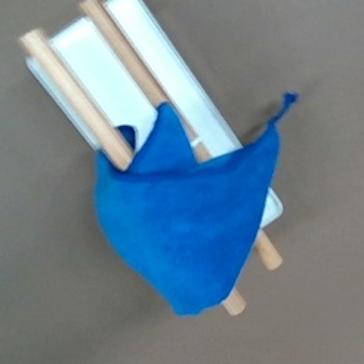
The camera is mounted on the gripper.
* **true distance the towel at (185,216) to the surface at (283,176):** 0.17 metres
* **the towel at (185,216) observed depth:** 0.39 metres
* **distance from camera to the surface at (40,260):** 0.55 metres
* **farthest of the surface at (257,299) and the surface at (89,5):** the surface at (257,299)
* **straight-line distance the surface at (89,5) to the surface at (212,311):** 0.31 metres
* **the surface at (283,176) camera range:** 0.54 metres
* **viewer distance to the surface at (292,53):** 0.51 metres
